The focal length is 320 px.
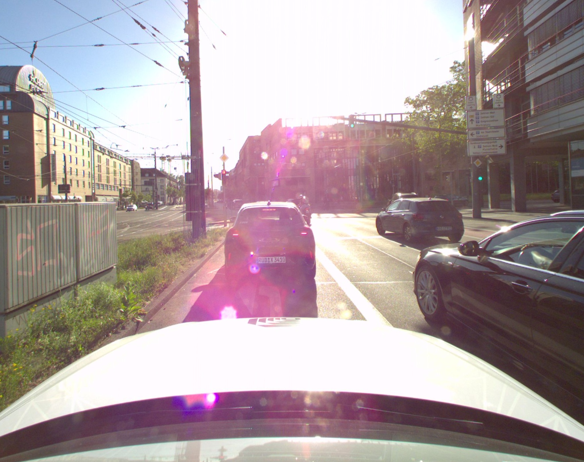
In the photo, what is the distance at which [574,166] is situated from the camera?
19.6m

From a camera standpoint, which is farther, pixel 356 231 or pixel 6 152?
pixel 6 152

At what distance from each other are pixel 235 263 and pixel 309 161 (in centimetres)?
7037

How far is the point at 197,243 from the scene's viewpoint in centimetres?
891

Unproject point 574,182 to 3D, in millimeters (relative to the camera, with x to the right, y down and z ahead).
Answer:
(16332, -2909, 19742)

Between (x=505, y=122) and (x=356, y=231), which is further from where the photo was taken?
(x=505, y=122)

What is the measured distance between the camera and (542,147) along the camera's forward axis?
2341 centimetres

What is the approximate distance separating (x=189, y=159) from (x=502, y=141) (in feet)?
64.4

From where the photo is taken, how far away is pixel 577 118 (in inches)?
631

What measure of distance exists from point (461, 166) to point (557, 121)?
41.8 m

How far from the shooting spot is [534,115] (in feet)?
62.2

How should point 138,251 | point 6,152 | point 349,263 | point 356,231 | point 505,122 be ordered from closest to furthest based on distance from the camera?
1. point 349,263
2. point 138,251
3. point 356,231
4. point 505,122
5. point 6,152

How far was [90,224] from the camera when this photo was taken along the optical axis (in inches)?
181

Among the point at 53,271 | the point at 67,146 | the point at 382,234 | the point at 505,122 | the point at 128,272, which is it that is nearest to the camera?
the point at 53,271

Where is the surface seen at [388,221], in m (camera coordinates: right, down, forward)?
(3.56, -0.39, 12.44)

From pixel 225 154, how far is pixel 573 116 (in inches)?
701

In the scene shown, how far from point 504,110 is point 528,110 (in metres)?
6.08

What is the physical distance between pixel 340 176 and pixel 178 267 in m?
68.2

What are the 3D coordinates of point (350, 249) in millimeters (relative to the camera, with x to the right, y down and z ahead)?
(1639, 480, 9586)

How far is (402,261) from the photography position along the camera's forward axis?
8.03 m

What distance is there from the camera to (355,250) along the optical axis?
9.47 m

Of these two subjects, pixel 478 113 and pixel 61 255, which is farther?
pixel 478 113

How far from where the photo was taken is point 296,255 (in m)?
5.72
